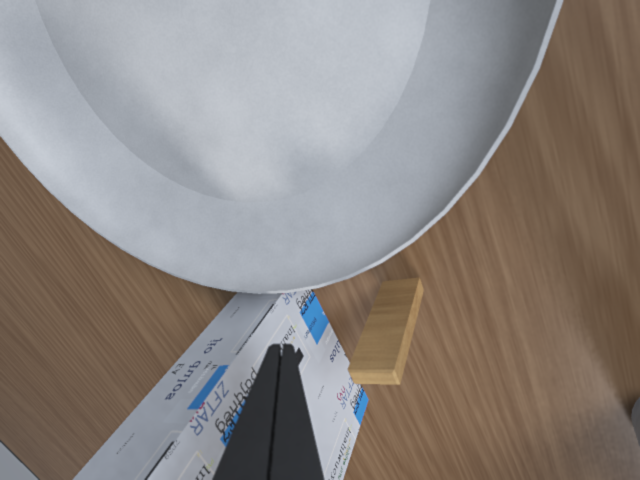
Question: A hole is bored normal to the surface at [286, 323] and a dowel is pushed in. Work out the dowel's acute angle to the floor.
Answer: 0 degrees

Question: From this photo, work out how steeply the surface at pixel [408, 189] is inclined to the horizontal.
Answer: 33 degrees

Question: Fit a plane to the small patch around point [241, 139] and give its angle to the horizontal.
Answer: 0 degrees

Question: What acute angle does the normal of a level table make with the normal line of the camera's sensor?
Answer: 37 degrees

